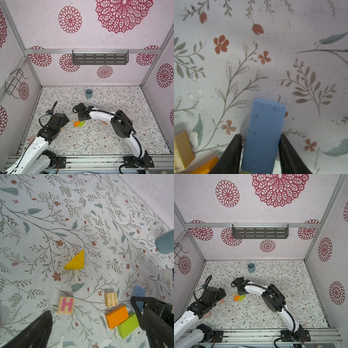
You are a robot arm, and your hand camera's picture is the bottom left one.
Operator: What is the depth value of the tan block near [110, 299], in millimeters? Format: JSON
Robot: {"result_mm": 239}
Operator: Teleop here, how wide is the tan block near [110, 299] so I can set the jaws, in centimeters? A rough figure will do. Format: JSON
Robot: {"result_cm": 3}
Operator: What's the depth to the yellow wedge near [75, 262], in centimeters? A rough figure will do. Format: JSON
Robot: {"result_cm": 21}
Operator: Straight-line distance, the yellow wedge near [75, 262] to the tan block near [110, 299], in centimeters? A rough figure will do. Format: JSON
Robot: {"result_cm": 12}
